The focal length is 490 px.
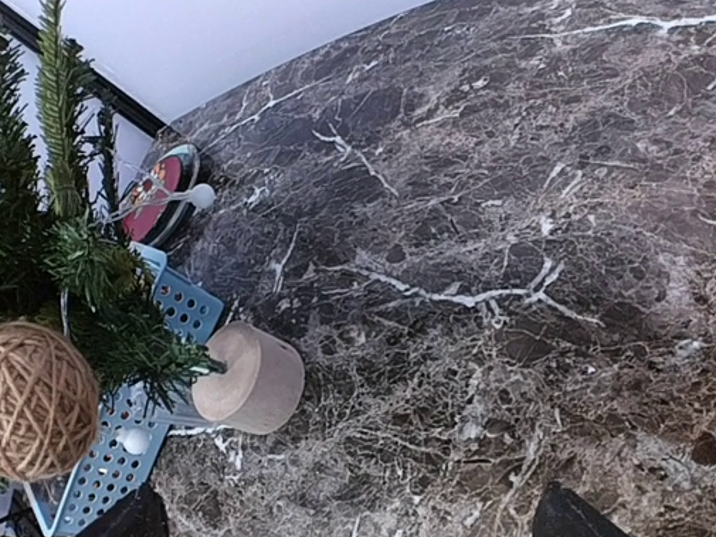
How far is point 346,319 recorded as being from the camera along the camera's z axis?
0.36 meters

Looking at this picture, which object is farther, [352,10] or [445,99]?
[352,10]

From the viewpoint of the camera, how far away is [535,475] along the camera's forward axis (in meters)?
0.23

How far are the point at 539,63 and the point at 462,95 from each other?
0.07 m

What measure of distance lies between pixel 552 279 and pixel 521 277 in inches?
0.84

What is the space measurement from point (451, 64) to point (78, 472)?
504 millimetres

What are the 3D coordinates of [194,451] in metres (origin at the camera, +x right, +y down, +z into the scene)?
(-0.144, 0.162, 0.393)

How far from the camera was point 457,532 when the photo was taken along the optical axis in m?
0.24

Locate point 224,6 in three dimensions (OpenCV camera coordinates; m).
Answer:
(-0.187, -0.373, 0.603)

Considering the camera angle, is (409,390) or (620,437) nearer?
(620,437)

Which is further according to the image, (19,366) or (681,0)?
(681,0)

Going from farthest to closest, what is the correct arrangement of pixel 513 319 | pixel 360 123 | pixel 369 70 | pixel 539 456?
pixel 369 70, pixel 360 123, pixel 513 319, pixel 539 456

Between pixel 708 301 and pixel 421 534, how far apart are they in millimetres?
208

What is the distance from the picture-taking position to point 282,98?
1.939ft

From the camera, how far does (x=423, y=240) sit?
353 mm

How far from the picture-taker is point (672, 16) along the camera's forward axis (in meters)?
0.30

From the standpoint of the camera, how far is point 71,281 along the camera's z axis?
0.567 feet

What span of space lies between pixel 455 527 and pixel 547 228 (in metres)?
0.19

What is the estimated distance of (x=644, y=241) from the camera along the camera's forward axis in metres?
0.25

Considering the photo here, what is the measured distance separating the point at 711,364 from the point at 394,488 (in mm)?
195

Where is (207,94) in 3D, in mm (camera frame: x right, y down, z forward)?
(-264, -309, 794)

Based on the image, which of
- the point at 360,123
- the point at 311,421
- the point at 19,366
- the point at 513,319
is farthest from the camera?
the point at 360,123

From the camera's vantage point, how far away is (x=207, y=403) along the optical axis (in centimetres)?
33.5
